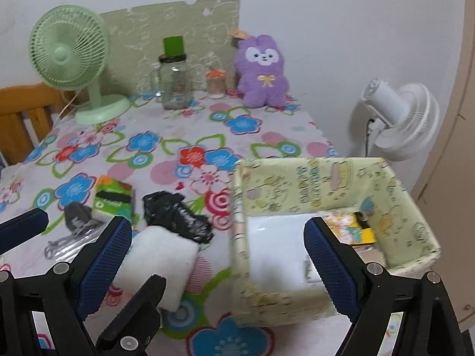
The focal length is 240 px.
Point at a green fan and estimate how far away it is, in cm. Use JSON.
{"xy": [71, 62], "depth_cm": 42.4}
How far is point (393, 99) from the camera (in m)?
0.555
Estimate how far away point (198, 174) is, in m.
0.387
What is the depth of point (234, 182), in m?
0.226
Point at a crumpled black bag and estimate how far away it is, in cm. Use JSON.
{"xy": [177, 214], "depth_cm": 28.1}
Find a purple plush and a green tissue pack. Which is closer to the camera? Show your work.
Purple plush: pixel (261, 74), depth ≈ 56.9 cm
Green tissue pack: pixel (112, 195), depth ≈ 30.0 cm
Compare the depths: 30.0 < 56.9
Answer: green tissue pack
